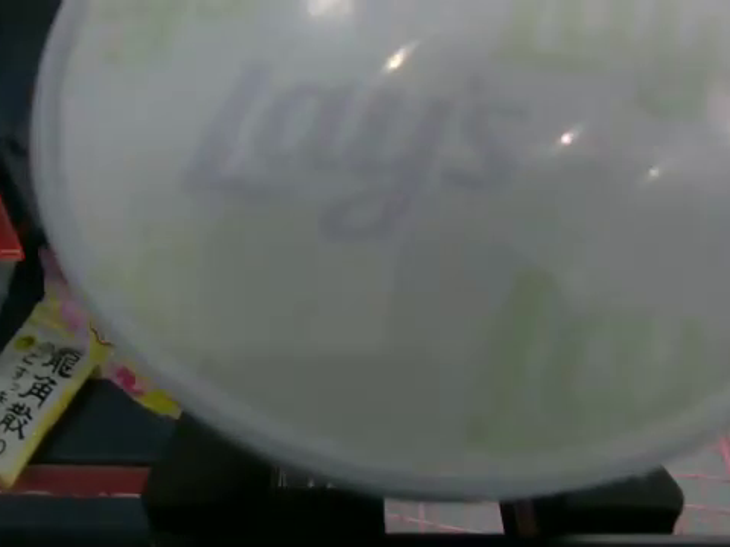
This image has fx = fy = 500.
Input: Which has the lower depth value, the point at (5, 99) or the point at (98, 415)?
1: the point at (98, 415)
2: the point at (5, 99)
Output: 2
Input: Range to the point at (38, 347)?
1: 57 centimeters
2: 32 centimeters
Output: 1
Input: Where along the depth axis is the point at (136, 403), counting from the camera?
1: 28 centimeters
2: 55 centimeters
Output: 2
